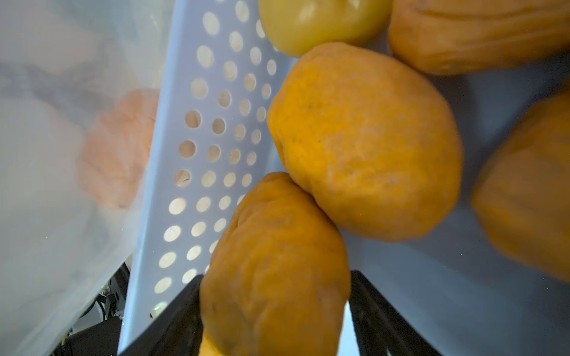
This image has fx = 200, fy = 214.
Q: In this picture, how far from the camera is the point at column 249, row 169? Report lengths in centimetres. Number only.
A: 14.0
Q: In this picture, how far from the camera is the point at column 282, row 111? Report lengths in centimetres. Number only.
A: 8.9
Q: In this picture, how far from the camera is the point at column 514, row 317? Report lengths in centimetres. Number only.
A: 8.0
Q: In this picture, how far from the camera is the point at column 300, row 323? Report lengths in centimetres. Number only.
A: 6.1
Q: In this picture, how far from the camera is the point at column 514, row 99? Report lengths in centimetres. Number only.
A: 8.0
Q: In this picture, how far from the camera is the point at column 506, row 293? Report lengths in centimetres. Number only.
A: 8.1
